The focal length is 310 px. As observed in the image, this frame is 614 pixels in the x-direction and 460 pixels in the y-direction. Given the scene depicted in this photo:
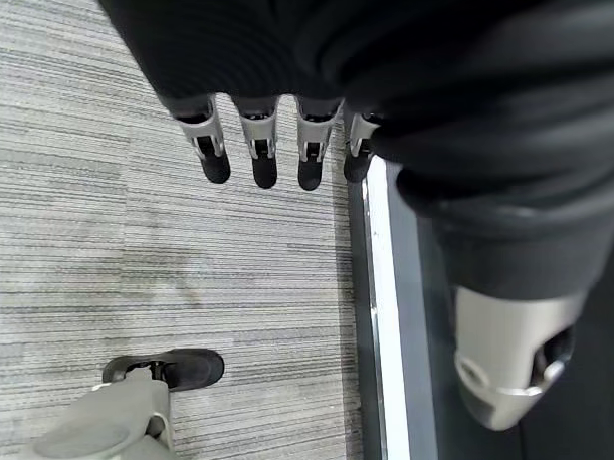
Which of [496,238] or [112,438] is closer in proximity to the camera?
[496,238]

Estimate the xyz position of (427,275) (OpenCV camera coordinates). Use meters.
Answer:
(0.239, 0.091, 0.618)

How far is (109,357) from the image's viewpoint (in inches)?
20.35

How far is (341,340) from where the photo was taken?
682mm

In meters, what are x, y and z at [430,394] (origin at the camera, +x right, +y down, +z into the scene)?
(0.229, 0.305, 0.562)

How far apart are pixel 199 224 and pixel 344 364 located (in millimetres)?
426

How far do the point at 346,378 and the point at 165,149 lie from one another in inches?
23.72

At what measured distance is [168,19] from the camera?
0.067 m

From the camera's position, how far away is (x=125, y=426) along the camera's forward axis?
0.245 meters

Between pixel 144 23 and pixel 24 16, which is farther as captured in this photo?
pixel 24 16

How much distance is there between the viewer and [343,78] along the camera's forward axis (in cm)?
6.7

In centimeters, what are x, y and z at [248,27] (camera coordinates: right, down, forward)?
(-1.2, -4.1, 6.7)

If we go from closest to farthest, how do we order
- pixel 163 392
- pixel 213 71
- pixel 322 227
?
pixel 213 71
pixel 163 392
pixel 322 227

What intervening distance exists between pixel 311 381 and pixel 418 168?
65.9 cm

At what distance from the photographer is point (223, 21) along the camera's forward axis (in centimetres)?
6.6

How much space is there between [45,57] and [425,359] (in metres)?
0.884

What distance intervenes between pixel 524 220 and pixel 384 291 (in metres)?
0.549

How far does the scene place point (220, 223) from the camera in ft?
2.098

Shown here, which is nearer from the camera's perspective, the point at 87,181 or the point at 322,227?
the point at 87,181

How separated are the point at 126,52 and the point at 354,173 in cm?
67.5

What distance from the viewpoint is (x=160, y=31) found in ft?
0.230

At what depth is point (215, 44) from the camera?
7.3cm

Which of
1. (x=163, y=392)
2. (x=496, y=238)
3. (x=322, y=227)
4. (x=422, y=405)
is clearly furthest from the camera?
(x=322, y=227)
